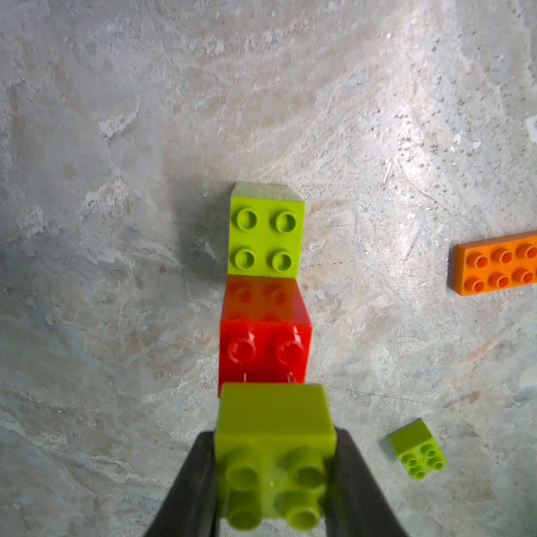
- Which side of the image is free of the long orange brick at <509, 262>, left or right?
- left
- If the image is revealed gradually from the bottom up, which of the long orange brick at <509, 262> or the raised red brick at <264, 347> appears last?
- the long orange brick
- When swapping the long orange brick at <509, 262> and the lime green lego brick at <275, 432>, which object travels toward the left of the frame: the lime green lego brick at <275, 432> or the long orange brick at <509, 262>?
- the long orange brick
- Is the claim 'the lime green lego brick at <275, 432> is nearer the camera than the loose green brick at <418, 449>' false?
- no
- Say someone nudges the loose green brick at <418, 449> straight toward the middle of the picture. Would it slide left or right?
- left
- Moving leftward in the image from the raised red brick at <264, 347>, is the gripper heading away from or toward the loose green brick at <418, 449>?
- away from
